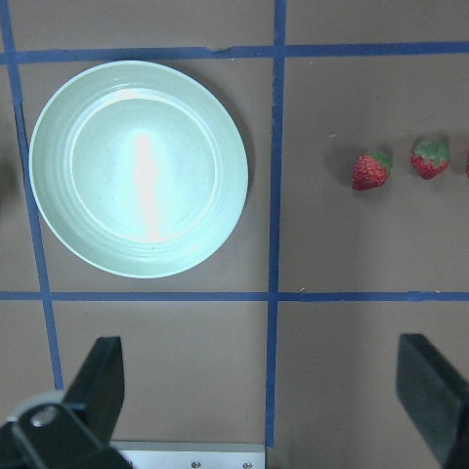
The distance from the camera to the red strawberry at 371,168 is forty centimetres.
The real width of the red strawberry at 371,168 is roughly three centimetres.
